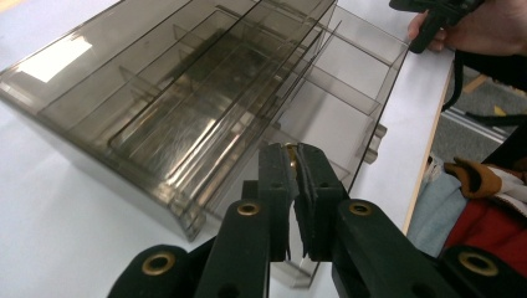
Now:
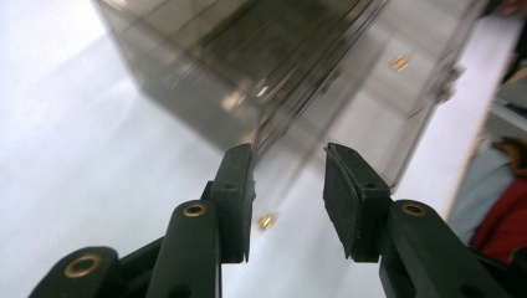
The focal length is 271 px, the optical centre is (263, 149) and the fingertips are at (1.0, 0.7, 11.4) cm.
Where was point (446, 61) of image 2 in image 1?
[373, 118]
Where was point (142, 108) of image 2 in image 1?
[74, 182]
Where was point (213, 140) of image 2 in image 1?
[149, 213]
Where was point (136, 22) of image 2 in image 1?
[36, 115]
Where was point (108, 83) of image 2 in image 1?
[35, 158]
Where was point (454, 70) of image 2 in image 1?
[377, 130]
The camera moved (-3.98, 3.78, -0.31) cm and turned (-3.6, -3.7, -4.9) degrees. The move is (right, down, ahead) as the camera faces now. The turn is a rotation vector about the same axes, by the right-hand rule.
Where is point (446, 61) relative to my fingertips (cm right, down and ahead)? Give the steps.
Match in image 1: (373, 118)
Lens distortion: small
With the camera's turn undone = (373, 118) rotated by (3.6, 3.7, 4.9) degrees = (398, 110)
Parallax in y = 110 - 61 = 49 px
Pixels from centre = 110 - 149 = -39 px
Depth = (focal length * move down - pixels from centre * move ahead) / parallax = (271 * 3.78 - (-39) * (-0.31)) / 49 = (1024.38 - 12.09) / 49 = 1012.29 / 49 = 20.7 cm
Right of the camera: about 14.2 cm
Down from the camera: about -6.8 cm
Offset = (right, down, depth) - fingertips = (14.2, -6.8, 20.7) - (1.0, 0.7, 11.4) = (13.2, -7.5, 9.3) cm
Between the fingers? no
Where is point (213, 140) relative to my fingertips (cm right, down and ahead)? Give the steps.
Match in image 1: (149, 213)
Lens distortion: small
With the camera's turn undone = (149, 213) rotated by (3.6, 3.7, 4.9) degrees = (166, 185)
Parallax in x = 166 - 213 = -47 px
Pixels from centre = 166 - 263 = -97 px
Depth = (focal length * move right - pixels from centre * move ahead) / parallax = (271 * (-3.98) - (-97) * (-0.31)) / (-47) = (-1078.58 - 30.07) / (-47) = -1108.65 / (-47) = 23.6 cm
Right of the camera = (x - centre x) * depth / focal length = (213 - 263) * 23.6 / 271 = -4.4 cm
Down from the camera = (y - centre y) * depth / focal length = (140 - 149) * 23.6 / 271 = -0.8 cm
Offset = (right, down, depth) - fingertips = (-4.4, -0.8, 23.6) - (1.0, 0.7, 11.4) = (-5.4, -1.5, 12.2) cm
Between the fingers? no
